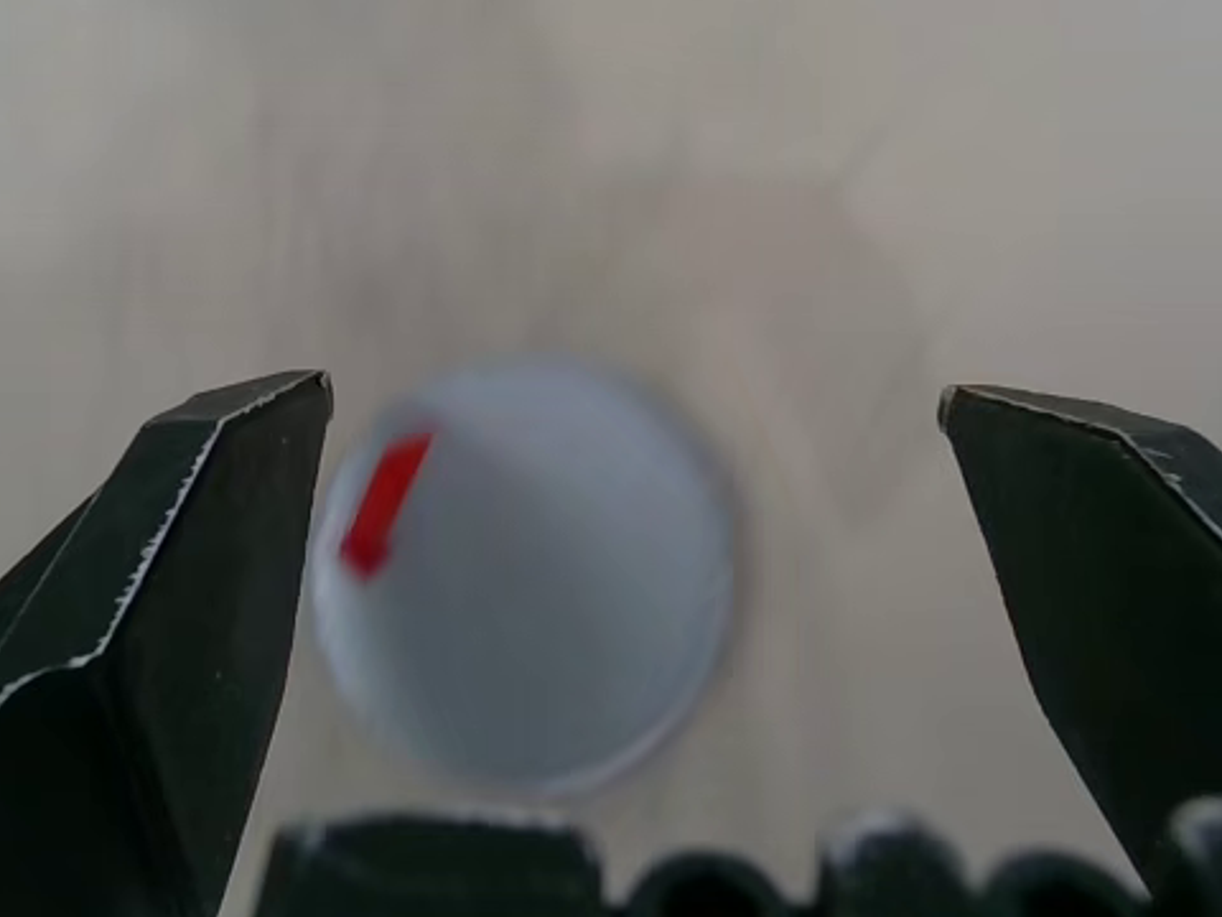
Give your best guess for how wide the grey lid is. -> I'd put it at 52 millimetres.
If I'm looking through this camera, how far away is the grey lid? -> I'd estimate 122 millimetres.
